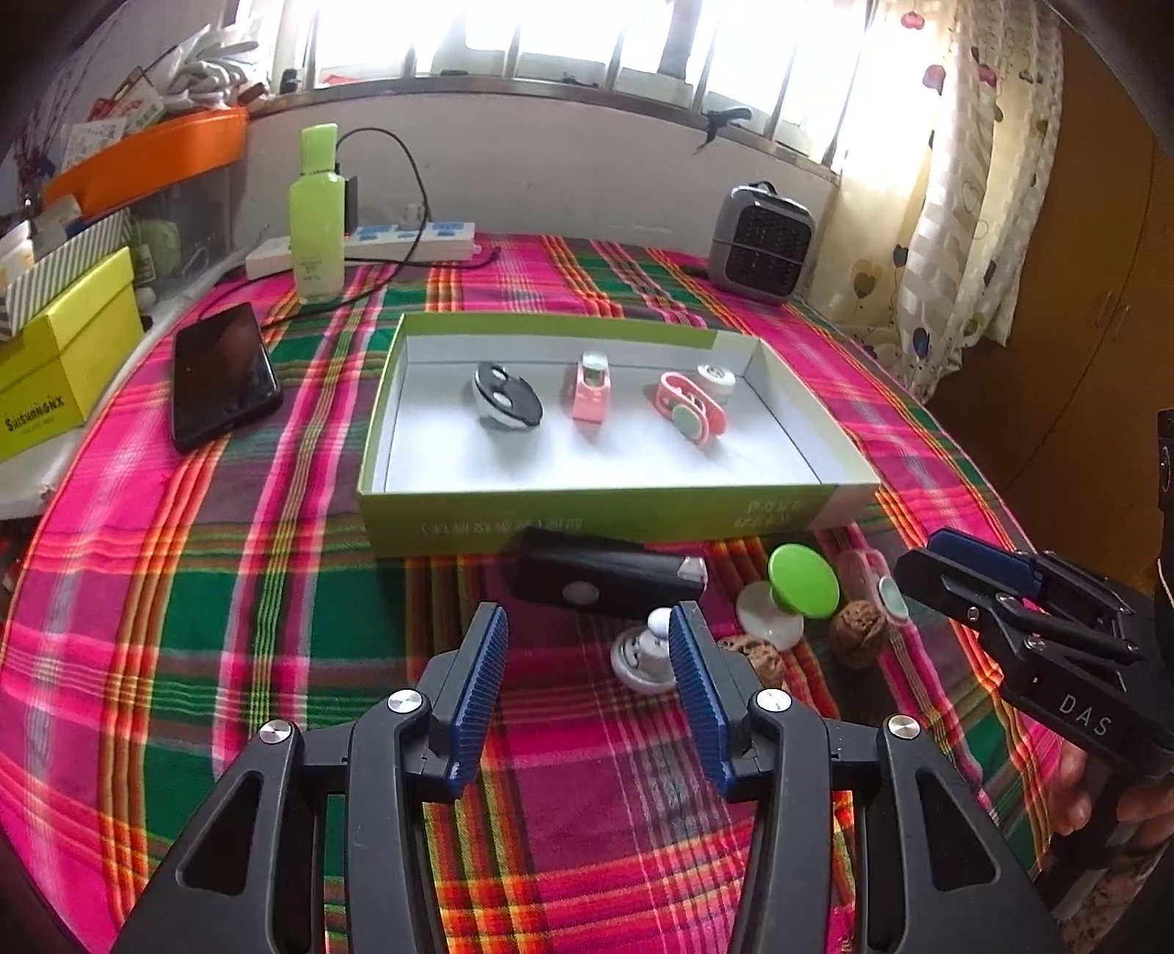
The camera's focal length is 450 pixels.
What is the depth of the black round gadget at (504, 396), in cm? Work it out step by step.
Real size ≈ 3.9 cm
Endpoints: (473, 378), (541, 417)
Size in the image = √((541 - 473)² + (417 - 378)²) = 78 px
Distance = focal length · real size / size in the image = 450 · 3.9 / 78 = 22.5 cm
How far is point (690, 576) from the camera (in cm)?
15.3
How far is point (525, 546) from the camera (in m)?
0.150
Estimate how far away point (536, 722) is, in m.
0.134
